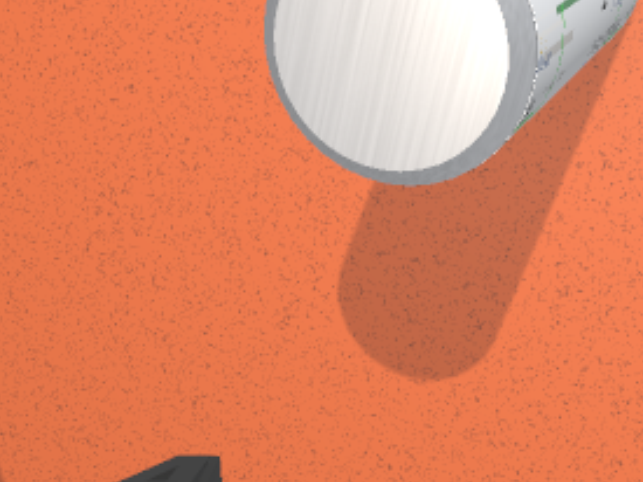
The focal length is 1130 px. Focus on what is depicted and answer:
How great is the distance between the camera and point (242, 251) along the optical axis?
0.393 meters

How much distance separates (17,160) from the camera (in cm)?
41.9

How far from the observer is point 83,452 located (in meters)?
0.455

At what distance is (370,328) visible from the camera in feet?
1.255

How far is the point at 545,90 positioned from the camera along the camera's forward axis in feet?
0.700

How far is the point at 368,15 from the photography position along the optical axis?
0.201 m

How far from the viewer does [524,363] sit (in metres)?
0.363

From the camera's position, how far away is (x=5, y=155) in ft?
1.378

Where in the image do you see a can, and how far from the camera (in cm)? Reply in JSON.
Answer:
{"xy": [447, 17], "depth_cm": 19.5}
